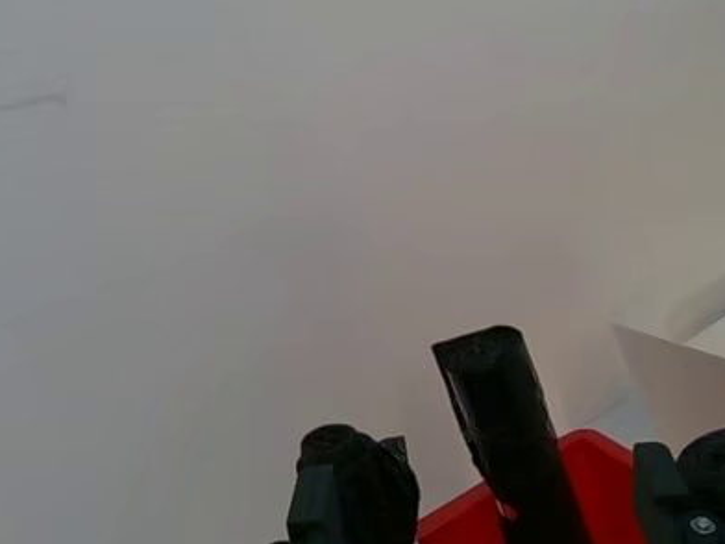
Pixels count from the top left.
What is the depth value of point [716, 69]? Round it.

Around 56 centimeters

How far are point [54, 519] and point [430, 63] from each other? Round it.

Around 35 centimeters

Now find how far point [716, 69] is from point [618, 76]. Round it.

Around 10 centimeters

What's the distance to point [618, 76] from the camera position? Round it.

Around 53 centimeters

